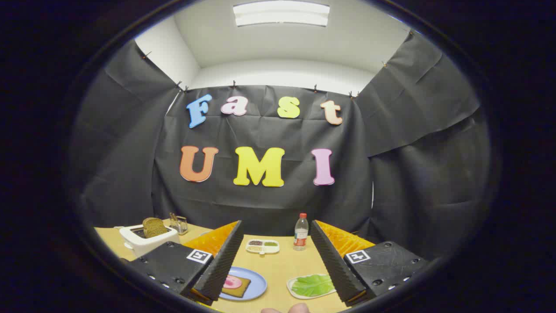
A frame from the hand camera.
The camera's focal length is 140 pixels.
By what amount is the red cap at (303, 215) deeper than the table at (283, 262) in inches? 6.9 inches.
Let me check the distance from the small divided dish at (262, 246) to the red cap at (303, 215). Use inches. 10.6 inches.
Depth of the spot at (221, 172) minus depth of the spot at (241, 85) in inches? -9.4 inches.
